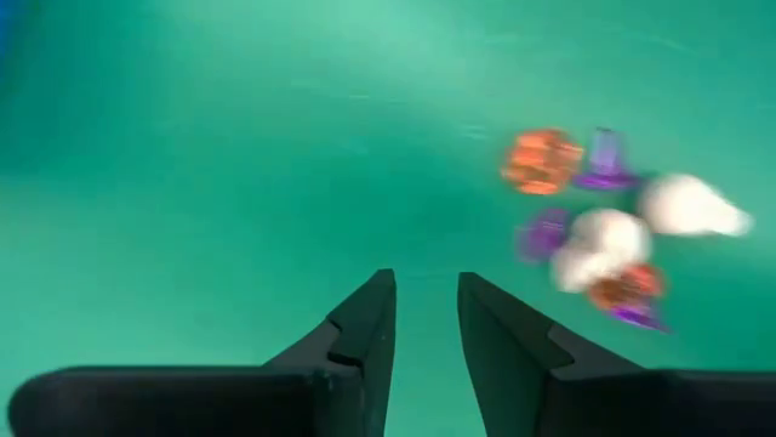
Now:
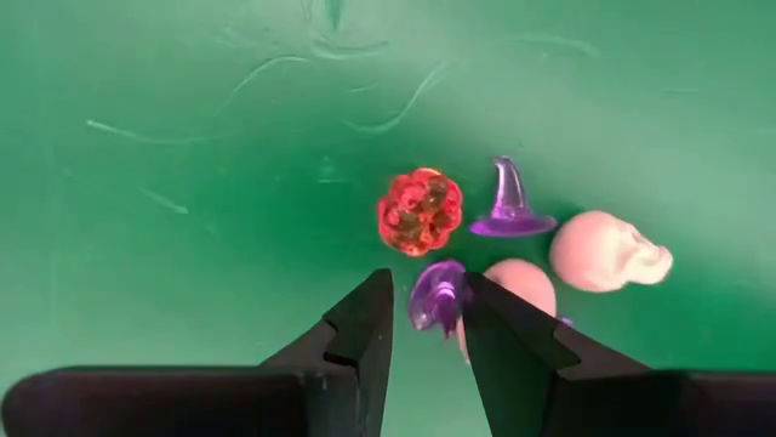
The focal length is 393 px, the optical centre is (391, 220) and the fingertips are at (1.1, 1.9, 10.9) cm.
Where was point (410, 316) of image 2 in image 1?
[520, 250]
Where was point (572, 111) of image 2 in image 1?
[663, 92]
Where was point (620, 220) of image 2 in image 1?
[700, 182]
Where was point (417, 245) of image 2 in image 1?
[534, 187]
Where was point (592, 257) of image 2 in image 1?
[676, 207]
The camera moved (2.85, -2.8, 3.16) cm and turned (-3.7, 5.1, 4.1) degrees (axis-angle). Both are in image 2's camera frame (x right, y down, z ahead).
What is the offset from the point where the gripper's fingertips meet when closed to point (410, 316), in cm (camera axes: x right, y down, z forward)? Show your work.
Same point in image 1: (520, 250)
Lens distortion: small
Without the rotation = (520, 250) rotated by (3.7, -5.1, -4.1) degrees = (483, 216)
Parallax in y = 216 − 316 = -100 px
Pixels from centre = 216 − 220 = -4 px
Depth = (focal length × move down − pixels from centre × move ahead) / parallax = (393 × (-2.8) − (-4) × 3.16) / (-100) = (-1100.4 − (-12.64)) / (-100) = -1087.76 / (-100) = 10.9 cm
Right of the camera = (x − centre x) × depth / focal length = (410 − 391) × 10.9 / 393 = 0.5 cm
Down from the camera = (y − centre y) × depth / focal length = (316 − 220) × 10.9 / 393 = 2.7 cm
From the fingertips = (right, down, depth) − fingertips = (0.5, 2.7, 10.9) − (1.1, 1.9, 10.9) = (-0.6, 0.8, 0.0) cm
Between the fingers? yes
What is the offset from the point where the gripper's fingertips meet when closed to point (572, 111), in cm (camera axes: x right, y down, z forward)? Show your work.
Same point in image 1: (663, 92)
Lens distortion: small
Without the rotation = (663, 92) rotated by (3.7, -5.1, -4.1) degrees = (610, 54)
Parallax in y = 54 − 111 = -57 px
Pixels from centre = 54 − 220 = -166 px
Depth = (focal length × move down − pixels from centre × move ahead) / parallax = (393 × (-2.8) − (-166) × 3.16) / (-57) = (-1100.4 − (-524.56)) / (-57) = -575.84 / (-57) = 10.1 cm
Right of the camera = (x − centre x) × depth / focal length = (572 − 391) × 10.1 / 393 = 4.7 cm
Down from the camera = (y − centre y) × depth / focal length = (111 − 220) × 10.1 / 393 = -2.8 cm
From the fingertips = (right, down, depth) − fingertips = (4.7, -2.8, 10.1) − (1.1, 1.9, 10.9) = (3.6, -4.7, -0.8) cm
Between the fingers? no
